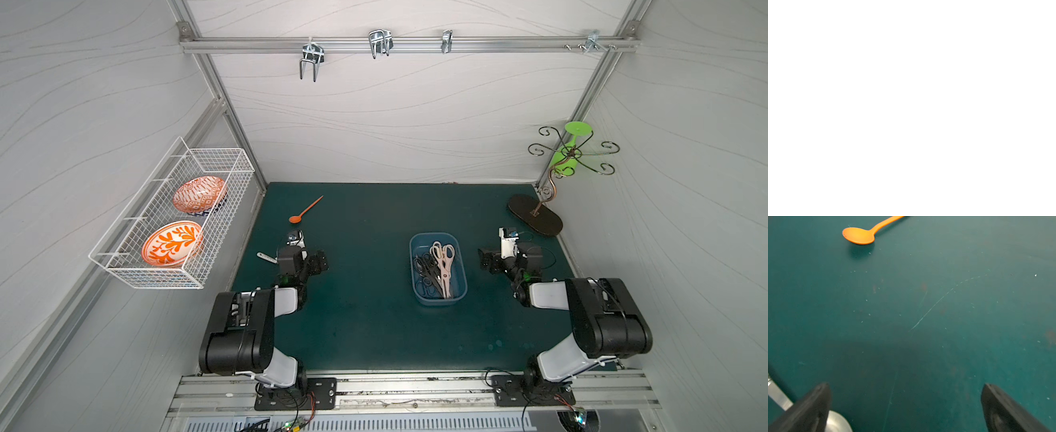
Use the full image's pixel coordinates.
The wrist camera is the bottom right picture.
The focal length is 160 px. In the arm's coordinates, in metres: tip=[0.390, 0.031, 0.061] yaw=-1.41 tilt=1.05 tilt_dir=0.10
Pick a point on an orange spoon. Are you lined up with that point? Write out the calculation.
Orange spoon: pixel (863, 233)
Spot straight below the gripper: (901, 400)
Offset right in the picture ~ -0.060 m
Offset up in the picture ~ 0.201 m
Picture right, in the arm's axes = (cos(yaw), sin(yaw)) = (cos(-1.41), sin(-1.41)) = (0.160, -0.987)
Picture up, in the arm's axes = (-sin(yaw), cos(yaw)) = (0.987, 0.160)
Move = offset right * picture right + offset up * picture up = -0.060 * (0.160, -0.987) + 0.201 * (0.987, 0.160) = (0.189, 0.091) m
Target = tip + move = (0.390, 0.031) + (0.189, 0.091) = (0.579, 0.122) m
Length of the move = sqrt(0.189**2 + 0.091**2) = 0.210 m
Lined up (within 0.02 m)? 0.210 >= 0.02, so no
